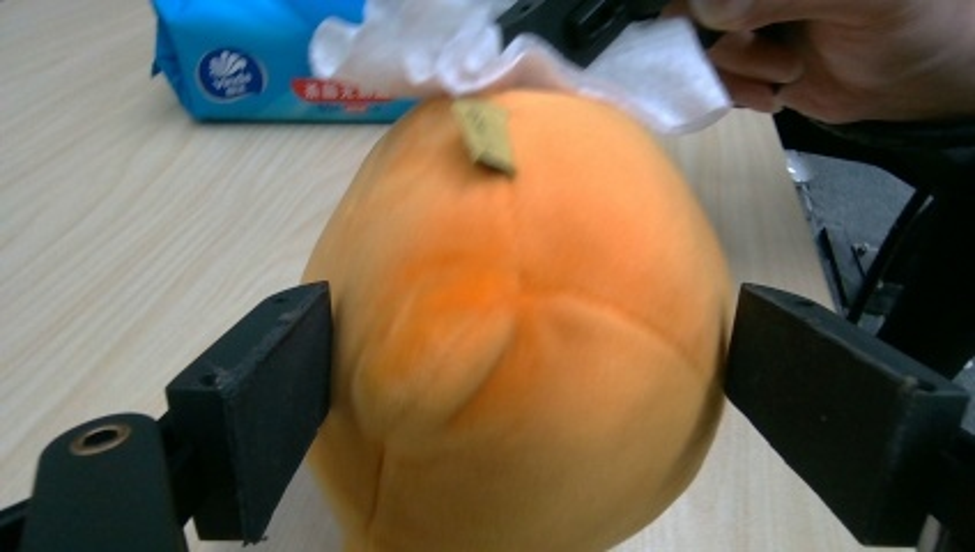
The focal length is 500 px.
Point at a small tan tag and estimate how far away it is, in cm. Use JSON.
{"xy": [484, 134], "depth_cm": 8.1}
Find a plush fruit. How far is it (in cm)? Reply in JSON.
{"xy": [518, 334], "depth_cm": 7.5}
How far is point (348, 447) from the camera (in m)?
0.087
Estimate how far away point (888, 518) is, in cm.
6.6
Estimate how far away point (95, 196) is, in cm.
24.2
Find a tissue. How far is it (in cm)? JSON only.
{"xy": [507, 54], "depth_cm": 11.1}
